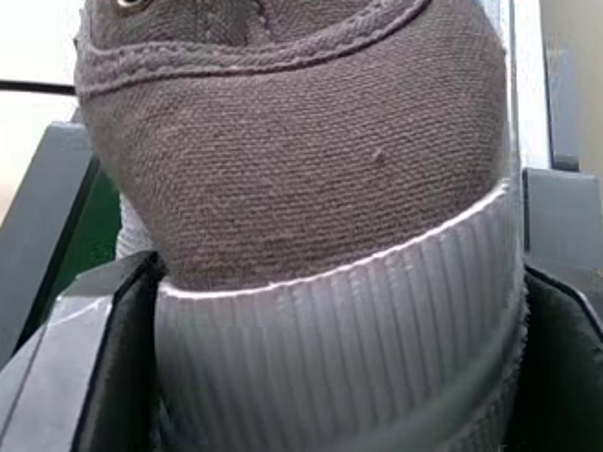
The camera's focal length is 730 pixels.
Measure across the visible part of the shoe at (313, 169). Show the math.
True size ≈ 4.6 cm
Endpoints: (119, 188), (510, 150)
Size in the image = √((510 - 119)² + (188 - 150)²) = 393 px
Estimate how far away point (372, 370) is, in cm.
7.4
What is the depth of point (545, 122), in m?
0.134
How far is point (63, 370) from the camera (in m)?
0.070
